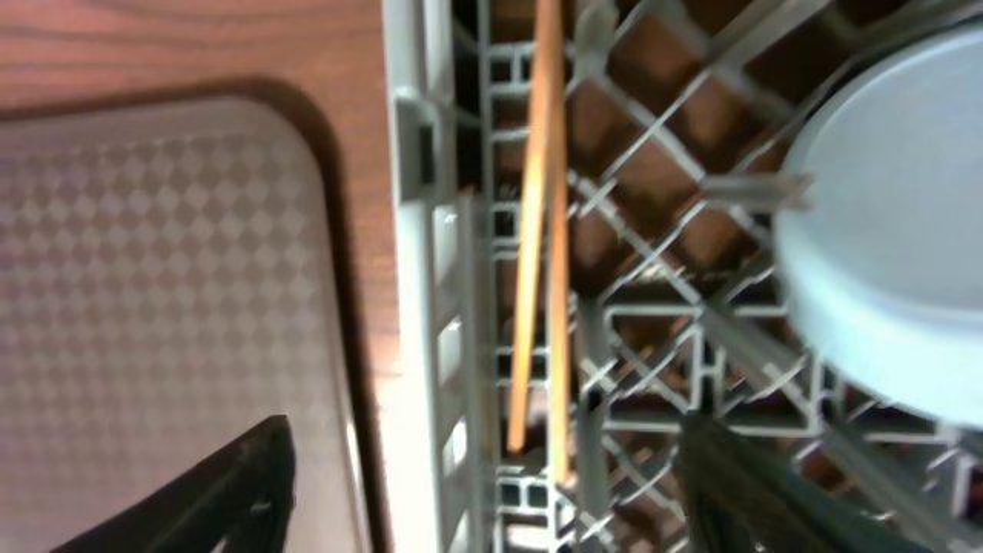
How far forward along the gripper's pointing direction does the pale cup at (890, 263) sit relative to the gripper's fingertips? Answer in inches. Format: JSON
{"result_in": 2.0}
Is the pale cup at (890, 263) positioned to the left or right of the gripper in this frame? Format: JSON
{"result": "right"}
